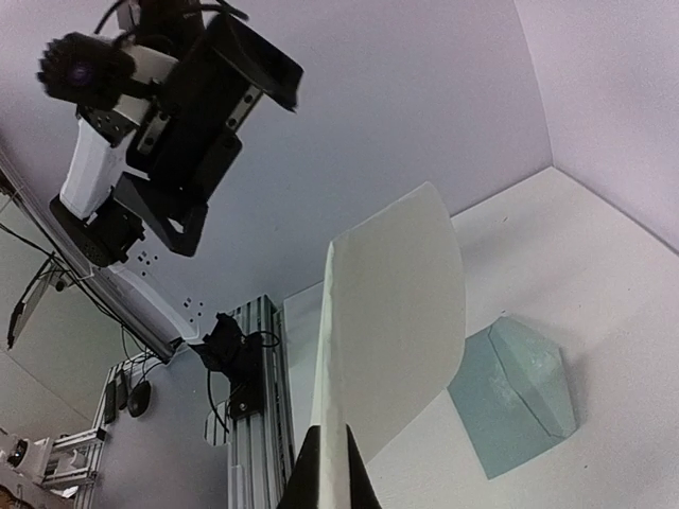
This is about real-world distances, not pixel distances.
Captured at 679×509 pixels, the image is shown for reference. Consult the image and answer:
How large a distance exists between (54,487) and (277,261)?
2.896 ft

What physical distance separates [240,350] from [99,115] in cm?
47.9

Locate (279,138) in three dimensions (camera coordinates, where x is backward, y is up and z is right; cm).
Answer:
(-63.6, 21.2, -9.5)

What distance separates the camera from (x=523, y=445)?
0.37 meters

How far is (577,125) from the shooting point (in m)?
0.58

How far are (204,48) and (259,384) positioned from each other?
58.4 cm

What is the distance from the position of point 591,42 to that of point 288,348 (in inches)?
31.05

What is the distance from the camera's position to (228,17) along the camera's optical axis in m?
0.17

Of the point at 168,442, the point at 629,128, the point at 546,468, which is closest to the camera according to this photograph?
the point at 546,468

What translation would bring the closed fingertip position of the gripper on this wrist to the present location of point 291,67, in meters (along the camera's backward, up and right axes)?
(-0.105, 0.165, -0.024)

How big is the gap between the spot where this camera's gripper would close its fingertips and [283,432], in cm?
52.5

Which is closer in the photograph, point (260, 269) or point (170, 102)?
point (170, 102)

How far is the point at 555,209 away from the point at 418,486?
0.57m

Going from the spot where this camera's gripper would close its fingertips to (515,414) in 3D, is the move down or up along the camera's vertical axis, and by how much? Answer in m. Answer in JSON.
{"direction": "down", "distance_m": 0.155}

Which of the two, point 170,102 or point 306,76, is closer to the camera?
point 170,102

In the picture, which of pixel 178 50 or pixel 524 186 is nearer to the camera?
pixel 178 50

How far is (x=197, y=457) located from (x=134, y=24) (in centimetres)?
66.1

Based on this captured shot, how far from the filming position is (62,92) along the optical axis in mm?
149

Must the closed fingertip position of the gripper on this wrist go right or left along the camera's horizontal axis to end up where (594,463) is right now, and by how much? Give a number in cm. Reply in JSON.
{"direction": "right", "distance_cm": 30.8}

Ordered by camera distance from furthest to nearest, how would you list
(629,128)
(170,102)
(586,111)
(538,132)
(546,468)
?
1. (538,132)
2. (586,111)
3. (629,128)
4. (546,468)
5. (170,102)

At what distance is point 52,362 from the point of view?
1316 mm

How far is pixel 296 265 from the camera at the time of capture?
790mm

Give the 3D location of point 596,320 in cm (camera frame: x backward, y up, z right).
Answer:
(-43.3, -9.6, 38.8)

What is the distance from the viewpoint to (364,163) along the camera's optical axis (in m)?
0.69

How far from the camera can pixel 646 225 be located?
1.612 feet

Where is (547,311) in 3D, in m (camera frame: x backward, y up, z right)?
(-0.491, -0.086, 0.332)

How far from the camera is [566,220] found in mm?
601
